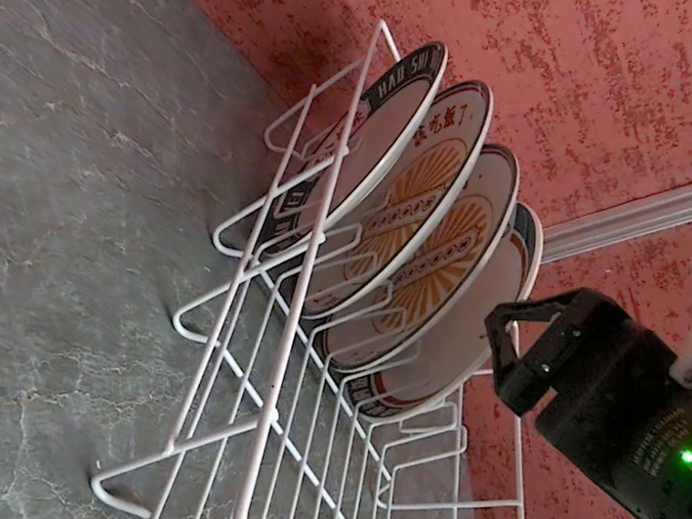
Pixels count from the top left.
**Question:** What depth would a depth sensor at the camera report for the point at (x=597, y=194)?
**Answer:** 89.0 cm

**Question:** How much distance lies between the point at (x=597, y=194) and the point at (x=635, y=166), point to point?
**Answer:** 5.8 cm

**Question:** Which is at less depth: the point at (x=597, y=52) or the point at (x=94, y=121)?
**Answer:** The point at (x=94, y=121)

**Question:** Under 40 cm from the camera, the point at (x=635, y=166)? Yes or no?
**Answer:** No

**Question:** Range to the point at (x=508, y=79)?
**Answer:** 68.3 cm

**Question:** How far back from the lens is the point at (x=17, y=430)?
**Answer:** 26.6 cm

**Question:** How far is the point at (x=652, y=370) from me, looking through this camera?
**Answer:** 32.5 cm

